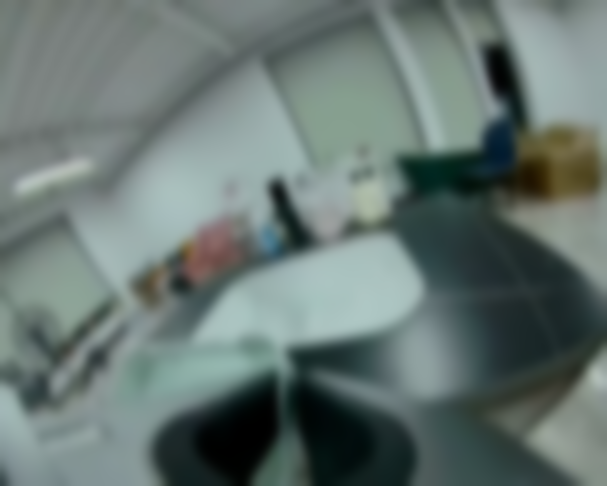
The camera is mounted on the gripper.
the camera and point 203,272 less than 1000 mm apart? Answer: Nope.
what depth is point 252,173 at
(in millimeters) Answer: 2951
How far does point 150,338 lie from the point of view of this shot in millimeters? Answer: 412
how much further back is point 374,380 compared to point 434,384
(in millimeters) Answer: 28
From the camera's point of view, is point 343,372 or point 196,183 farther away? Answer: point 196,183
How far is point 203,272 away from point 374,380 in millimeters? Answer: 2281
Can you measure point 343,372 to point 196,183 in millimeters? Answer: 3595
